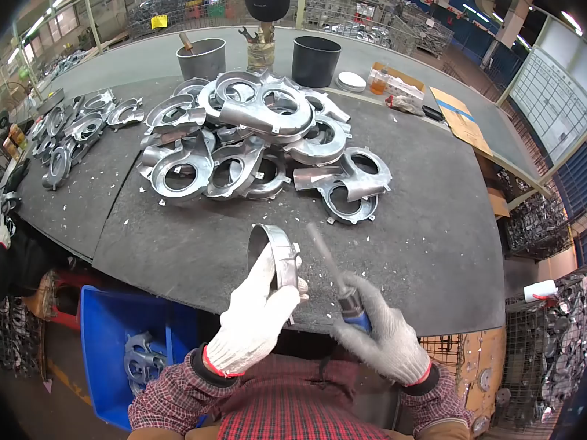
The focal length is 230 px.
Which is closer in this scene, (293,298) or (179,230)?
(293,298)

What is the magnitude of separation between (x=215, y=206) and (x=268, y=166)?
16.5cm

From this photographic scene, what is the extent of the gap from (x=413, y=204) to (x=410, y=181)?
3.03 inches

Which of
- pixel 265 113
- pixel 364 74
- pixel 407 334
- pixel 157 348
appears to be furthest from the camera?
pixel 364 74

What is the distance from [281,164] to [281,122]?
5.00 inches

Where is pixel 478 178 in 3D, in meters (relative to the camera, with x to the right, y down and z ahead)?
(0.737, -0.168, 0.665)

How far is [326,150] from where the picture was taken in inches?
19.06

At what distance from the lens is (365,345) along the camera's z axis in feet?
0.76

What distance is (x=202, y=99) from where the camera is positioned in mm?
499

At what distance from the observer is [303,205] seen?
52.7 centimetres

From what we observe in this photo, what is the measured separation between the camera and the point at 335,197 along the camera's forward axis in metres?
0.55

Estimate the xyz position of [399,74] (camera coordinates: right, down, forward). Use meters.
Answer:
(0.492, -0.679, 0.810)

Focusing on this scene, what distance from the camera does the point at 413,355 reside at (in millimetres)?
217

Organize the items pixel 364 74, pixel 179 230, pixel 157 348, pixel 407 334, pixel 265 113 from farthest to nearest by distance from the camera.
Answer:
1. pixel 364 74
2. pixel 157 348
3. pixel 179 230
4. pixel 265 113
5. pixel 407 334

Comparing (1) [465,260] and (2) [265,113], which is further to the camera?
(1) [465,260]

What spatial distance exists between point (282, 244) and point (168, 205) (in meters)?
0.37

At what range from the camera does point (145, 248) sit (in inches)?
17.49

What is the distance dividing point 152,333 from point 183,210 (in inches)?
25.02

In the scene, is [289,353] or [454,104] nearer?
[289,353]

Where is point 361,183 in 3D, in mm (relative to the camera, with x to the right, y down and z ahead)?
(154, -81, 491)

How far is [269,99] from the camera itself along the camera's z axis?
0.52 m

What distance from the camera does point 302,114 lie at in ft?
1.54

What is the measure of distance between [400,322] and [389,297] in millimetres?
241
